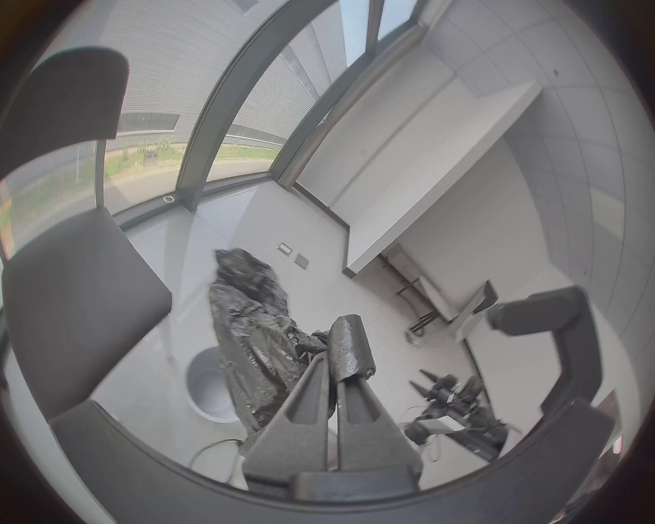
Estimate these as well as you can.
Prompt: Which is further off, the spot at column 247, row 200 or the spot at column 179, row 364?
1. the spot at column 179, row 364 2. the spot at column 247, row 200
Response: 2

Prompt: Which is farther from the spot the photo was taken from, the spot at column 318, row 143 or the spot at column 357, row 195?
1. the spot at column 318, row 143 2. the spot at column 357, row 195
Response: 2

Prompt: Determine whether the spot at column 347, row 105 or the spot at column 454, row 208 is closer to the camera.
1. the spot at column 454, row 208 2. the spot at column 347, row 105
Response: 2

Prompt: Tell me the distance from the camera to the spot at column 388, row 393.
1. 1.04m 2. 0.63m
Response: 1

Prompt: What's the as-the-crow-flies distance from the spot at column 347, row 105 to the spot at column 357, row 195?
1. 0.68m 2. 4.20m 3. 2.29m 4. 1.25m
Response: 4

